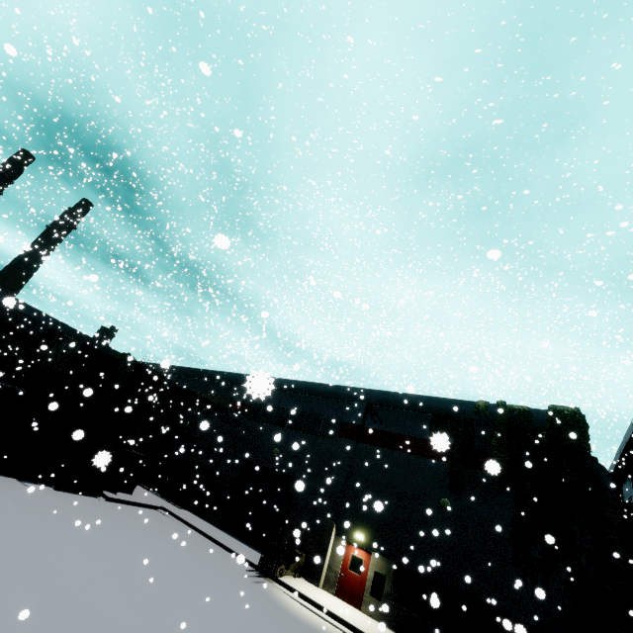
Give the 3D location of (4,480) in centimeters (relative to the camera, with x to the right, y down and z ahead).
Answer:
(-1571, 824, 1594)

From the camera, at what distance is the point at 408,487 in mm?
16891

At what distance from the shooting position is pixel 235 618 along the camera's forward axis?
1055 centimetres

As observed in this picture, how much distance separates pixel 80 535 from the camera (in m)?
12.6

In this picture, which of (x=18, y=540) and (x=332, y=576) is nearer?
(x=18, y=540)

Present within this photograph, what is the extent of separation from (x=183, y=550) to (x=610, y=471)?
40.9 meters

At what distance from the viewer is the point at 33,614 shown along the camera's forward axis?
725 cm

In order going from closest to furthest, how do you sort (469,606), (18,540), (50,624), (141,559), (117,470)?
(50,624) → (18,540) → (141,559) → (469,606) → (117,470)

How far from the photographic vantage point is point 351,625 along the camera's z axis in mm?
12953

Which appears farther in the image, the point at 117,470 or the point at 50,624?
the point at 117,470

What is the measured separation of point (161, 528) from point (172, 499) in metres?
8.14

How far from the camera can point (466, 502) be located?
601 inches

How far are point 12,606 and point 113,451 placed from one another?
13791 millimetres

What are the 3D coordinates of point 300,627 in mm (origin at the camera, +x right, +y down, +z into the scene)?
(-601, 11456, 11656)

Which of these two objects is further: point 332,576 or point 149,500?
point 149,500

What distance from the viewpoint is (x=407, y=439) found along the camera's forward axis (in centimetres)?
1828

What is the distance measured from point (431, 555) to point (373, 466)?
484 centimetres

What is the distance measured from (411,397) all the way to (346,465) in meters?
5.70

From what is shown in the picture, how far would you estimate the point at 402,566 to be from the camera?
15203 millimetres

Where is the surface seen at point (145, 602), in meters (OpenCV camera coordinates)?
(-5.11, 8.58, 9.48)

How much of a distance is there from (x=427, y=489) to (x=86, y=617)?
47.2ft

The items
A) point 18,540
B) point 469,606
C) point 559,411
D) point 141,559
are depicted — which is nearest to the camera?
point 18,540

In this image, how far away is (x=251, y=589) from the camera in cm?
1353
